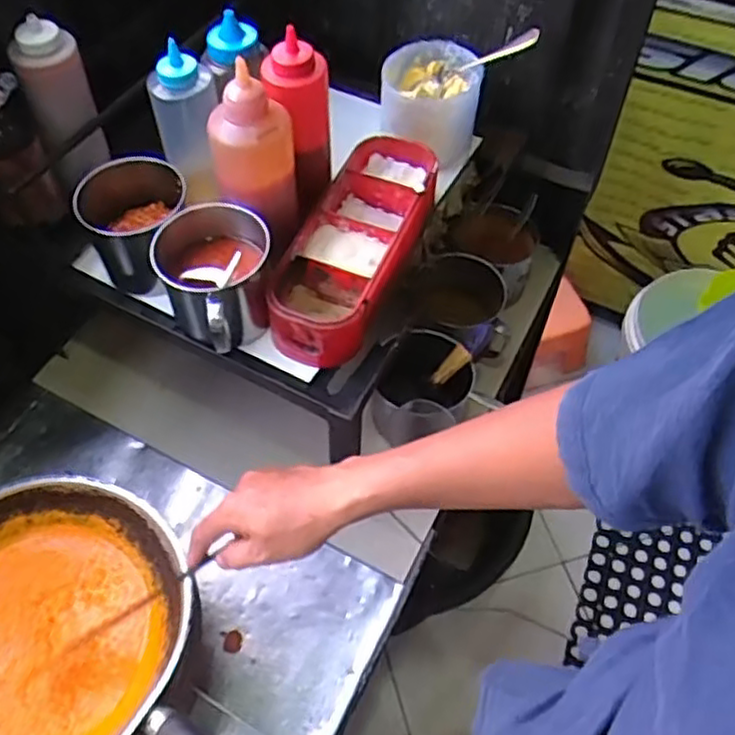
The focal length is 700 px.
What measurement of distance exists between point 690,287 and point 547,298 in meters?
0.45

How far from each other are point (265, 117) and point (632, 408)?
471 mm

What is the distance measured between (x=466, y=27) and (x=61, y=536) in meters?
0.84

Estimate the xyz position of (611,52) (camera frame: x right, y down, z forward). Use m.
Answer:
(0.306, -0.396, 0.874)

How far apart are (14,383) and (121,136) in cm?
40.8

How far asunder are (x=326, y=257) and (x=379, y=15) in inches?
19.31

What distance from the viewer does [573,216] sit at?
1055 mm

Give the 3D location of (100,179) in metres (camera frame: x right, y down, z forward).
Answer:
(-0.305, -0.215, 0.777)

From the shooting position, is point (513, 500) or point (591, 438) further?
point (513, 500)

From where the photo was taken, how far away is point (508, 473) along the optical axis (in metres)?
0.47

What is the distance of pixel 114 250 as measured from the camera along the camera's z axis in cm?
77.4

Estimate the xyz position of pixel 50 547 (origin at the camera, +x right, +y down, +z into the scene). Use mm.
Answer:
(-337, 191, 738)

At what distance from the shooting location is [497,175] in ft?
3.14

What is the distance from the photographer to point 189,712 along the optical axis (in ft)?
2.37

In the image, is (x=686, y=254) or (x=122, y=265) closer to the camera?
(x=122, y=265)

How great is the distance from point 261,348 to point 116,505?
226 mm

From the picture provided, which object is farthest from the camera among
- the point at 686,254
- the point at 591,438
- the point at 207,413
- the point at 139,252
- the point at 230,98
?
the point at 686,254

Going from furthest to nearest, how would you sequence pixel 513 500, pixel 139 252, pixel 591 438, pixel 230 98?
pixel 139 252, pixel 230 98, pixel 513 500, pixel 591 438

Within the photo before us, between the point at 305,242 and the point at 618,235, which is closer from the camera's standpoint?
the point at 305,242

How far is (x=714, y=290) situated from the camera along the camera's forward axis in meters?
1.41

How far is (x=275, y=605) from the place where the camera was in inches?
34.07

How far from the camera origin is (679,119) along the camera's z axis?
1333 mm

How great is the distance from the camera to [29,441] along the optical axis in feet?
3.19
